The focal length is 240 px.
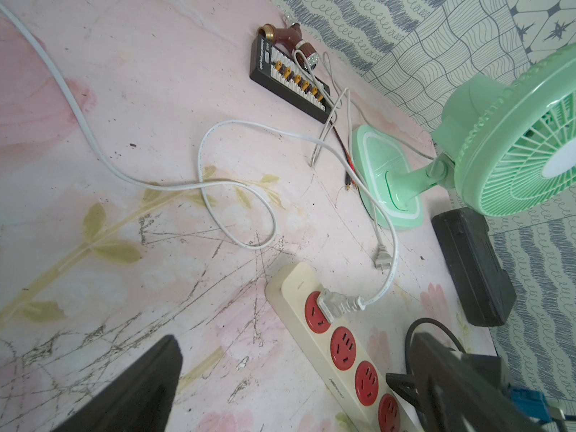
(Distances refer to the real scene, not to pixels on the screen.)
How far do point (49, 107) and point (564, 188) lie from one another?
0.59m

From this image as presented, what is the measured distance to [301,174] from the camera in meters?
0.34

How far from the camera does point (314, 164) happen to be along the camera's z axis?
1.179 ft

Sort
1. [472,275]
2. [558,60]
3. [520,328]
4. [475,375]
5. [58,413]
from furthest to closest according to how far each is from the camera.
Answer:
[520,328], [472,275], [558,60], [58,413], [475,375]

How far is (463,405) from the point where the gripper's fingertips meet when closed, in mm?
54

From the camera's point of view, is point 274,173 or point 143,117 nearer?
point 143,117

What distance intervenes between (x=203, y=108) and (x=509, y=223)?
798 mm

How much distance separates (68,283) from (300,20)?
1.785 ft

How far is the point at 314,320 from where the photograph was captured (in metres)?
0.23

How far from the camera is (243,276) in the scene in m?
0.24

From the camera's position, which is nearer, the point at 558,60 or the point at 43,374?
the point at 43,374

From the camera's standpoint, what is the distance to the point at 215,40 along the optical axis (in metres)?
0.31

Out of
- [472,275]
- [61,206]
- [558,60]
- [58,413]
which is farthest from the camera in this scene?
[472,275]

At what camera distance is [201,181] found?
9.50 inches

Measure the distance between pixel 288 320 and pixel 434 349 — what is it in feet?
0.56

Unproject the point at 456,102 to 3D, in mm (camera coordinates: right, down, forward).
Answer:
(261, -166, 363)

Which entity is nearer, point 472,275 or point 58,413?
point 58,413

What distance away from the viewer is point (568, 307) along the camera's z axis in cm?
53.0

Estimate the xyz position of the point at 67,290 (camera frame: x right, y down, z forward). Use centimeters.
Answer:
(-14.4, 4.5, 16.5)

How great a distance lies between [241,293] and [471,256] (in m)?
0.51

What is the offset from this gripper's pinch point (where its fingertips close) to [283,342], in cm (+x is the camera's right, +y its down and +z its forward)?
(-0.8, 6.9, 14.7)

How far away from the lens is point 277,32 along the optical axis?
0.37 meters

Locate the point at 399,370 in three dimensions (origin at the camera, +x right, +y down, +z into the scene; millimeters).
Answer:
(156, 202, 338)

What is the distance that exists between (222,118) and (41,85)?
0.479 ft

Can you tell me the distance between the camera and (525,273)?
0.60 m

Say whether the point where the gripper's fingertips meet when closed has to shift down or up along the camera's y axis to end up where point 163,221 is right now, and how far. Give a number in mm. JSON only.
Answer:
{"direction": "up", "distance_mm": 44}

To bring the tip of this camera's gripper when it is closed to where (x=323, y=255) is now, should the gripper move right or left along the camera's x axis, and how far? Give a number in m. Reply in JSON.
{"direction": "right", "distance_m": 0.042}
